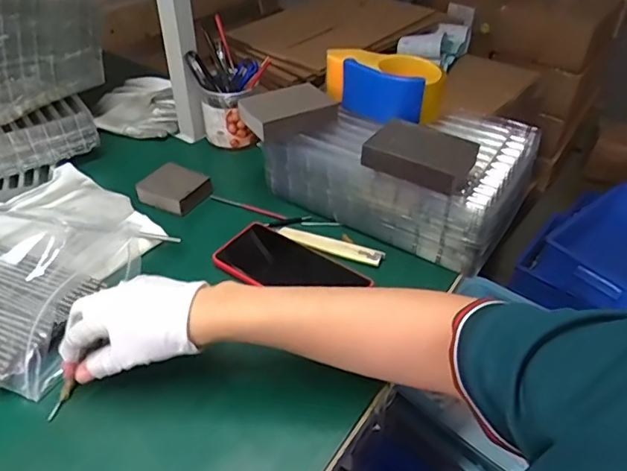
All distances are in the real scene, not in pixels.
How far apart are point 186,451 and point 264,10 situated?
2141 millimetres

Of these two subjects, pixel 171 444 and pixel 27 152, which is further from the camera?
pixel 27 152

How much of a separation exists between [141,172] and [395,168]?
393 mm

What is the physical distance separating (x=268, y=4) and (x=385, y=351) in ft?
7.076

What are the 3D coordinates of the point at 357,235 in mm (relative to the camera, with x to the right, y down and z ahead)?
(51, 0, 597)

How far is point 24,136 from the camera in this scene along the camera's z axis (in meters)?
0.643

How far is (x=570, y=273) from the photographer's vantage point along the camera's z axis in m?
1.292

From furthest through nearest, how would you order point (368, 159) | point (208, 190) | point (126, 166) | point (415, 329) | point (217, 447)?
point (126, 166), point (208, 190), point (368, 159), point (217, 447), point (415, 329)

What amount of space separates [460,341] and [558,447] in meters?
0.114

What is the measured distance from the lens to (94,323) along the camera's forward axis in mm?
405

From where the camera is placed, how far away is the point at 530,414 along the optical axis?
275 millimetres

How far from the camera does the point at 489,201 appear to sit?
518 mm

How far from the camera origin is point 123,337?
40.0 centimetres

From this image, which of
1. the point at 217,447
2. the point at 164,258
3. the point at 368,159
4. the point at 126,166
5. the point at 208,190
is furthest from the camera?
the point at 126,166

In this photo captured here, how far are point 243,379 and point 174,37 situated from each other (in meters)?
0.434

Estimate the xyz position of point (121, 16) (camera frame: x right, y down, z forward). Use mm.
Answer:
(-644, -737, 1740)

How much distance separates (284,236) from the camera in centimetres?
59.1

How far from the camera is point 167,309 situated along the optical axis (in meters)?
0.411

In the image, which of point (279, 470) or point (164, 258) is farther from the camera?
point (164, 258)

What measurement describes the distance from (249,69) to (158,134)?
0.166 m

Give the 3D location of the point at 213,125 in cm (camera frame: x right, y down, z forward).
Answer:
(-13.9, -15.2, 71.8)

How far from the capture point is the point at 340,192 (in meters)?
0.583

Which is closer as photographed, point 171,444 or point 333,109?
point 171,444
